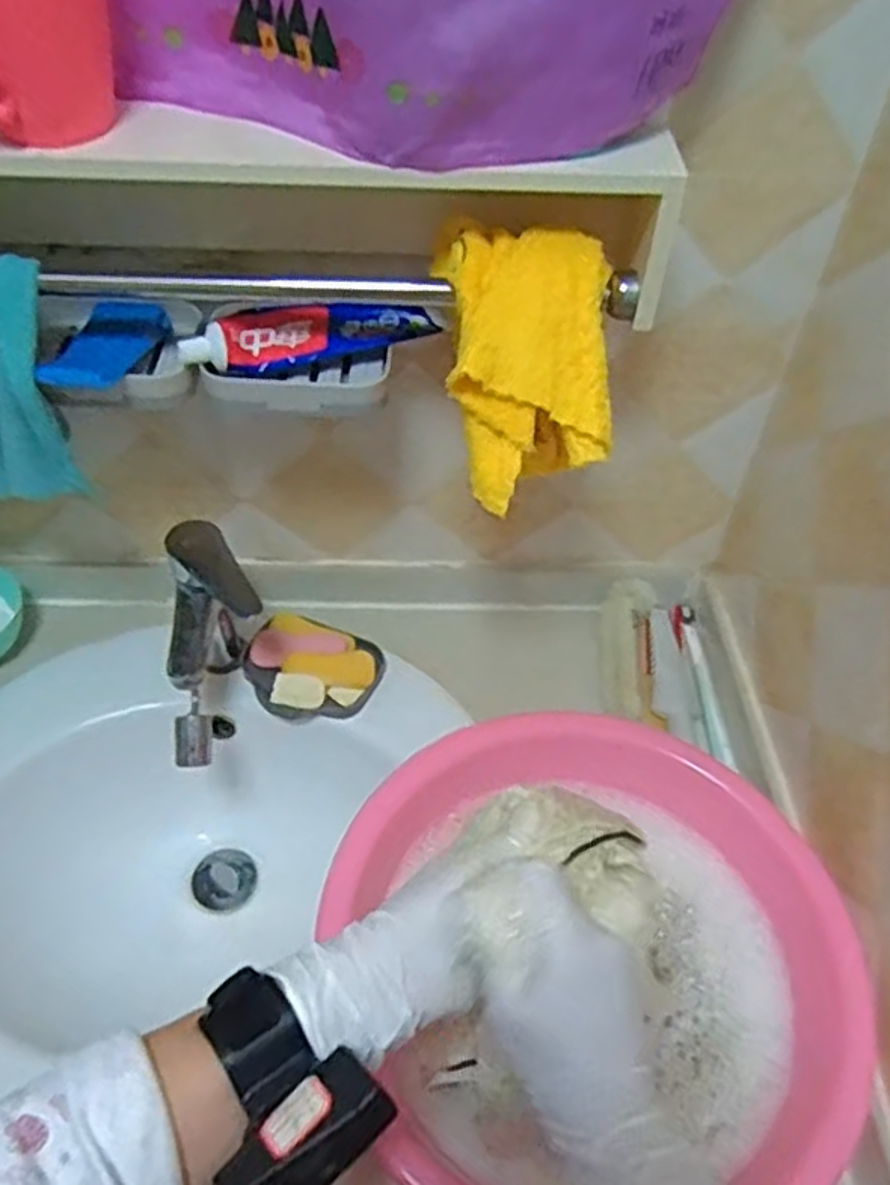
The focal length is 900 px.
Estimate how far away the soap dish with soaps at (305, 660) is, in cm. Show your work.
Edges: (242, 666), (385, 666)
Real span ≈ 12.9 cm
Span in the image = 385 - 242 = 143 px
Distance from the camera = focal length × real span / span in the image = 900 × 12.9 / 143 = 81.2 cm
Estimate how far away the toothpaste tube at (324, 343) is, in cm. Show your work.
Edges: (176, 345), (441, 330)
Real span ≈ 18.1 cm
Span in the image = √((441 - 176)² + (345 - 330)²) = 265 px
Distance from the camera = focal length × real span / span in the image = 900 × 18.1 / 265 = 61.5 cm
